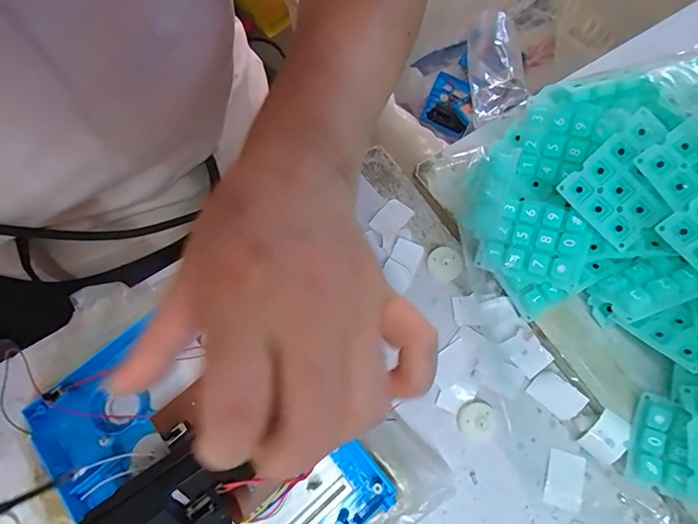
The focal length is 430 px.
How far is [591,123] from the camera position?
24.1 centimetres

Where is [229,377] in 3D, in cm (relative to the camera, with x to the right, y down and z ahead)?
(-3.7, 3.6, 13.2)

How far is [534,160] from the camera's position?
27.4 cm

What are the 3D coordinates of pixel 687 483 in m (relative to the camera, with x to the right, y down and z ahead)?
(0.173, 0.113, 0.218)

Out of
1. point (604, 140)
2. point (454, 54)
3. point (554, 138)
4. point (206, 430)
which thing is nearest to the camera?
point (206, 430)

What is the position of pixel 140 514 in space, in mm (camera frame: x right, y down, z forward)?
(-91, 110, 185)

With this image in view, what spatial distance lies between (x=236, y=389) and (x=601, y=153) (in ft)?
0.73

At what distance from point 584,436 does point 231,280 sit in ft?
0.74

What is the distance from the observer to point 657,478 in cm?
22.7

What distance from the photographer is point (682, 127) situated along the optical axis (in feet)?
0.71

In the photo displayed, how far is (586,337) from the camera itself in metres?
0.26

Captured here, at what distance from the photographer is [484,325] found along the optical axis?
10.91 inches

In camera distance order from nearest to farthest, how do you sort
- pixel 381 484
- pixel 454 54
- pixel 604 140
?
pixel 381 484, pixel 604 140, pixel 454 54

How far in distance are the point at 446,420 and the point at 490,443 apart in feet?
0.09

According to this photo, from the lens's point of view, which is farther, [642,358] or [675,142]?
[642,358]

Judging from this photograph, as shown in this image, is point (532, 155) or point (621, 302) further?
point (532, 155)

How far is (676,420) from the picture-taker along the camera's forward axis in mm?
228

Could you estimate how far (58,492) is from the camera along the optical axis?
217 millimetres

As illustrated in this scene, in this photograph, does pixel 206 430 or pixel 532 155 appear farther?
pixel 532 155

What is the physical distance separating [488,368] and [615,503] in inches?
3.84

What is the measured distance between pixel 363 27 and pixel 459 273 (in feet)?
0.53

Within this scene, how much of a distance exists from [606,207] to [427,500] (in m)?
0.19

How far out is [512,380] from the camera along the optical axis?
0.864 ft
